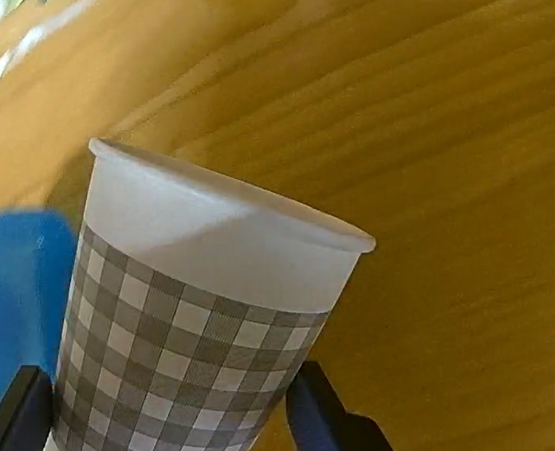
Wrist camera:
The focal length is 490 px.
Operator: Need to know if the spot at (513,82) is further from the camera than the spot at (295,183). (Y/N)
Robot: N.
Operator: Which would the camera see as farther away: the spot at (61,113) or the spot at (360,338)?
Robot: The farther one is the spot at (61,113).
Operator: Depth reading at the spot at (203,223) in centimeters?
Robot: 8.3cm from the camera.
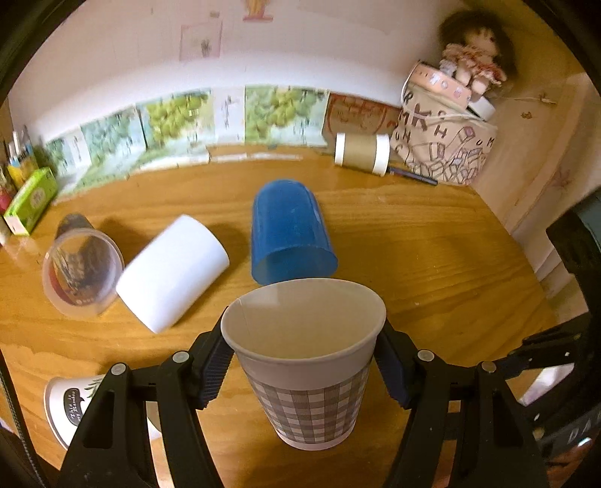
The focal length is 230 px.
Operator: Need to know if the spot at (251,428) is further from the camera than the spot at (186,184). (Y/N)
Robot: N.
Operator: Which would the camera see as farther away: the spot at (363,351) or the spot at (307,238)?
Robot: The farther one is the spot at (307,238).
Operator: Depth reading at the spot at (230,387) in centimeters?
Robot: 14.7cm from the camera.
